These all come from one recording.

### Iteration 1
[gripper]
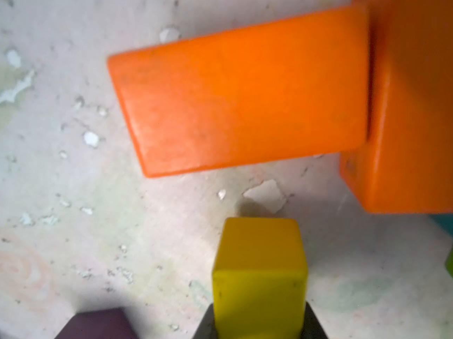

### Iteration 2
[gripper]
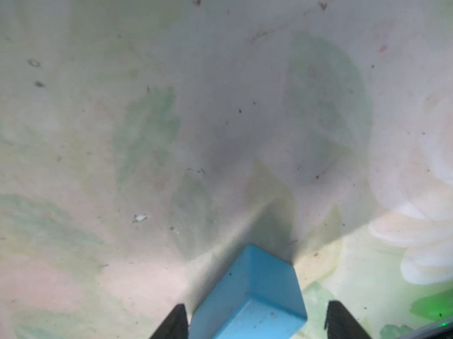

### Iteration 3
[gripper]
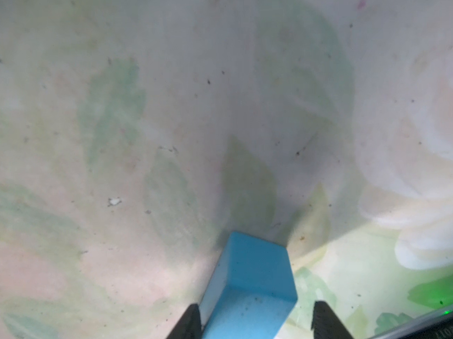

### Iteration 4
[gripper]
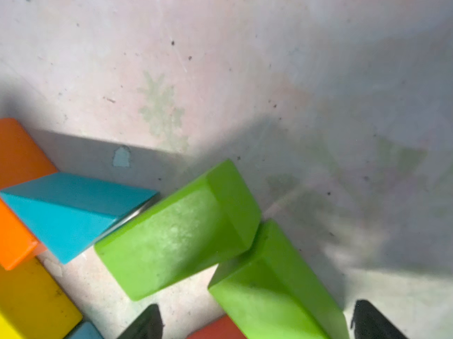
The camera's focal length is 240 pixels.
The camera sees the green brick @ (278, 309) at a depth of 3.5 inches.
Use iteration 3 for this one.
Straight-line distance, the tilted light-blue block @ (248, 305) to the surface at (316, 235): 1.7 inches.
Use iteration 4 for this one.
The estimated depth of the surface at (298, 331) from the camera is 3.5 inches.
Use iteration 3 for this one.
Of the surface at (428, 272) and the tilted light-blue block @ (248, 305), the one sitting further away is the surface at (428, 272).
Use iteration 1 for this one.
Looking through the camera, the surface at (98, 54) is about 3.4 inches away.
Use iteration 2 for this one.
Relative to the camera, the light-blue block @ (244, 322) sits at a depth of 3.5 inches.
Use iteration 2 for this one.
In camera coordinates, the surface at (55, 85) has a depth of 3.4 inches.
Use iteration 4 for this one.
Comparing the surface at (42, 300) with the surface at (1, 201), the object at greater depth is the surface at (42, 300).
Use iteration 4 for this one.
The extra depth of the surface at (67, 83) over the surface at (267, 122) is 0.9 inches.
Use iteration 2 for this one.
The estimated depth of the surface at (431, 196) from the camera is 3.8 inches.
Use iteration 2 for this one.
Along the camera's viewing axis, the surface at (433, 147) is 3.5 inches out.
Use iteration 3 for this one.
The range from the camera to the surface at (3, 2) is 3.1 inches.
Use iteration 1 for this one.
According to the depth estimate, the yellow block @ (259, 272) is 2.6 inches from the camera.
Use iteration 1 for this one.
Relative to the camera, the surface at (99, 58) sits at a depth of 3.4 inches.
